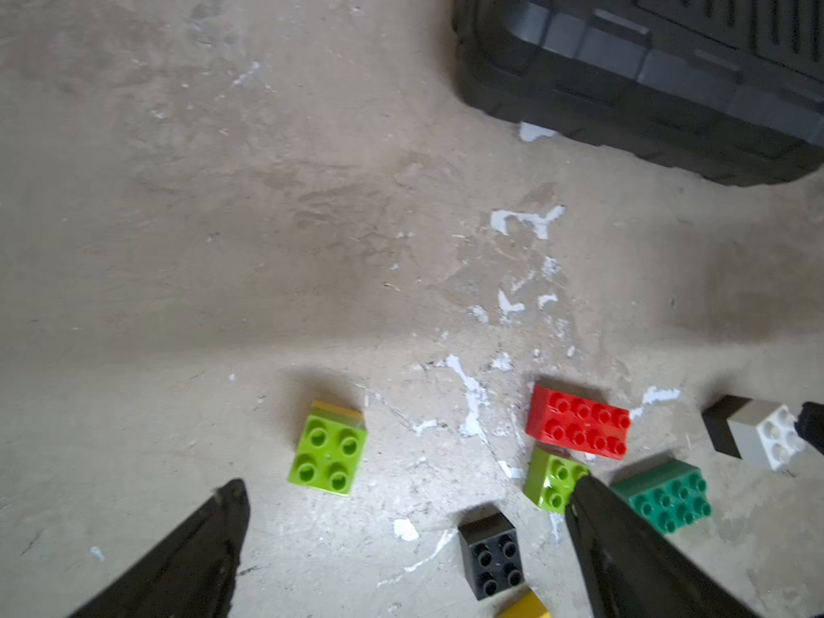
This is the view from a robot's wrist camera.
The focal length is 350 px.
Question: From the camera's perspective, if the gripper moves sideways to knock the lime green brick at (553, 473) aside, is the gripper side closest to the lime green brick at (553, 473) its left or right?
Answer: Right

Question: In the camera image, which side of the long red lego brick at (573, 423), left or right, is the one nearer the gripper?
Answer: Left

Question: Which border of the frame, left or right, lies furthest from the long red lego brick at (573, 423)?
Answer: Left

